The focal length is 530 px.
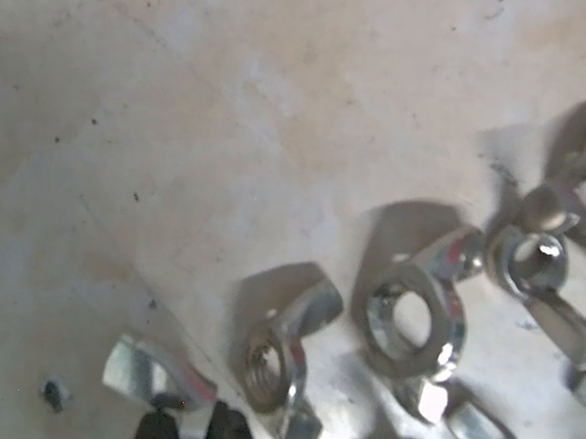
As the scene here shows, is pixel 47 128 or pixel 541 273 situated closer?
pixel 47 128

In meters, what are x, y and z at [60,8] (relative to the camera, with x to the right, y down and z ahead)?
(-0.047, -0.039, 0.095)

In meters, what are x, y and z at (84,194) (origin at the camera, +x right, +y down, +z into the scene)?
(-0.043, -0.005, 0.103)

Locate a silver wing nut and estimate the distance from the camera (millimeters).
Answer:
(158,375), 106 millimeters

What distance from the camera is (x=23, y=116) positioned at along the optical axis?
0.097m

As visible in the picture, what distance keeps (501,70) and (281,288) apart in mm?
64

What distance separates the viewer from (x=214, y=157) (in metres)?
0.107

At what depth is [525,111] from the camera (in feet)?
0.397

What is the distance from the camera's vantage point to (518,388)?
5.19 inches

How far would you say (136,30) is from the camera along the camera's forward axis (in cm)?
9.9

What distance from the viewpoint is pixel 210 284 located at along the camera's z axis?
11.2 centimetres

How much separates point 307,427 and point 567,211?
0.212 feet

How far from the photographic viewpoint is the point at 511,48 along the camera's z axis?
0.386ft

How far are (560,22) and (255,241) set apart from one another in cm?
7.9

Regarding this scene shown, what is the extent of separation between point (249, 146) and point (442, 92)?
0.139 feet

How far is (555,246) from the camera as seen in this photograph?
122 mm
